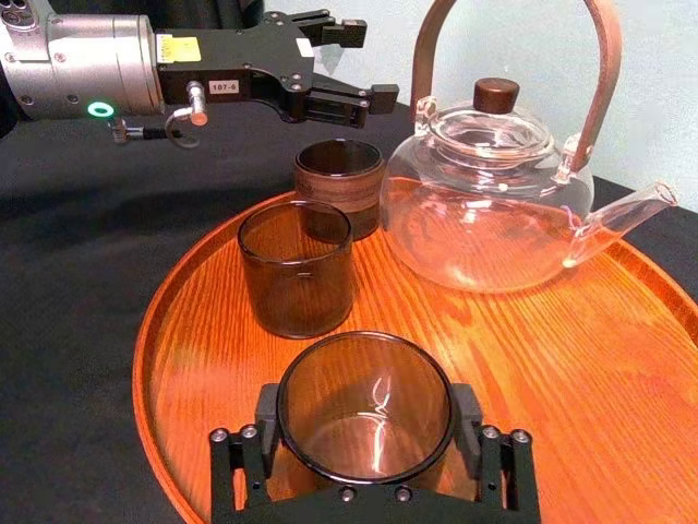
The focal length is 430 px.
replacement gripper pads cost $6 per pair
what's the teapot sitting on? a round wooden tray
Roughly how much farther back than the tray at (611, 361) is the surface at (292, 188)? Use a full sentence. Along the optical axis, the surface at (292, 188) is offset behind the tray at (611, 361) by 17.8 centimetres.
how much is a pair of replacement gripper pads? $6 per pair
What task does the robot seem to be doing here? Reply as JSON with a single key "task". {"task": "handling cups for serving tea"}
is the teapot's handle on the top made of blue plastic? No, the handle arching over the top is brown and looks like wood.
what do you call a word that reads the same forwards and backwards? a palindrome
